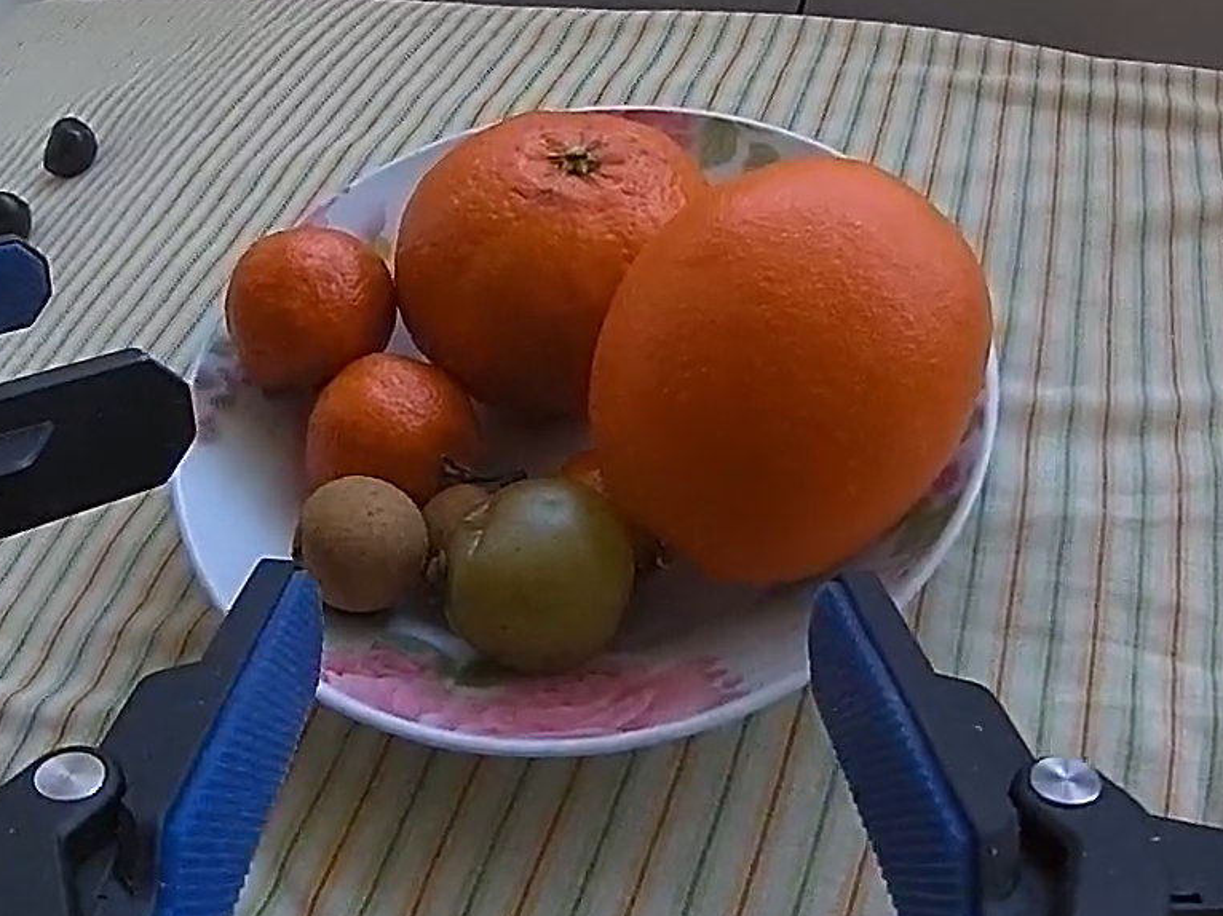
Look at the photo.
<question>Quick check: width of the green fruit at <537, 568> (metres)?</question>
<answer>0.031 metres wide.</answer>
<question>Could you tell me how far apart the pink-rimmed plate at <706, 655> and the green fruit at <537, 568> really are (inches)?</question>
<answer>The distance is about 1.3 inches.</answer>
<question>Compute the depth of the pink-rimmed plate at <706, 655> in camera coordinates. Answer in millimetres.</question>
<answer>Maybe 161 millimetres.</answer>
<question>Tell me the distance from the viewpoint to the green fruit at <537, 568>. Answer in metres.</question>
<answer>I'd say 0.157 metres.</answer>
